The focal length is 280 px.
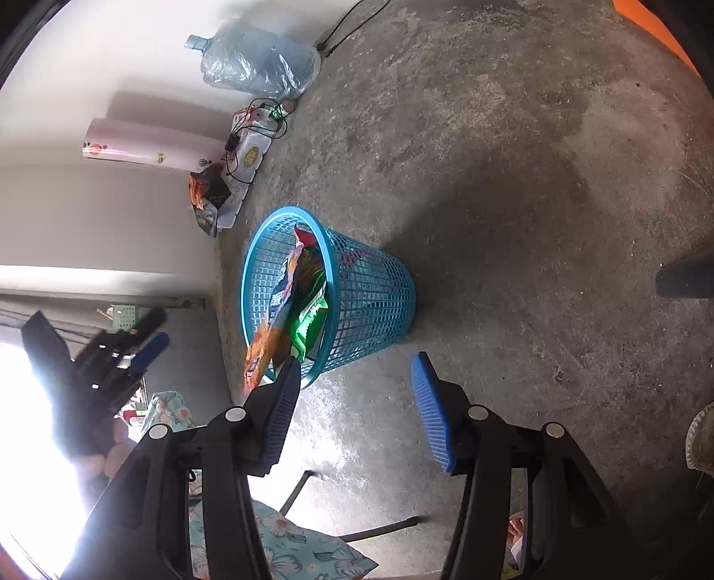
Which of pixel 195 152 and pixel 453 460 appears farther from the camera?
pixel 195 152

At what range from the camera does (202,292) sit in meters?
1.234

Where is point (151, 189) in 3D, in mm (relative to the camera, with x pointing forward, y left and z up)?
(1067, 1059, 547)

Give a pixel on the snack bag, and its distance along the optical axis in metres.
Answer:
(268, 344), 0.292 metres

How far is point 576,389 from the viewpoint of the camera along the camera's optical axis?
24.8cm

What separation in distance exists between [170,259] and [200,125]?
0.645 meters

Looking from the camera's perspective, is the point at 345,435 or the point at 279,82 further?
the point at 279,82

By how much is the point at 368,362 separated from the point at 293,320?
25.3 cm

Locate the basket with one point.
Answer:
(375, 295)

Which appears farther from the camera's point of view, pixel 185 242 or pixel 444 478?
pixel 185 242

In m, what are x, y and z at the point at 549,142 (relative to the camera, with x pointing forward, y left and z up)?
(0.272, -0.279, 0.216)

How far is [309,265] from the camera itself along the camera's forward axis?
32.0 centimetres

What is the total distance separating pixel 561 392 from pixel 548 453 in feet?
1.017

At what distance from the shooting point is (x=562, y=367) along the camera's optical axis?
0.878 feet

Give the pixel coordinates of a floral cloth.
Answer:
[286, 544]

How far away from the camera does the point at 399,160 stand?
0.473 m

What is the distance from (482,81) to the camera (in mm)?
335

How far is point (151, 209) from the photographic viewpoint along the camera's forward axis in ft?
3.434

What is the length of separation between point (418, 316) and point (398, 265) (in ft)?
0.291

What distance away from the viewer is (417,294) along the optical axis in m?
0.439
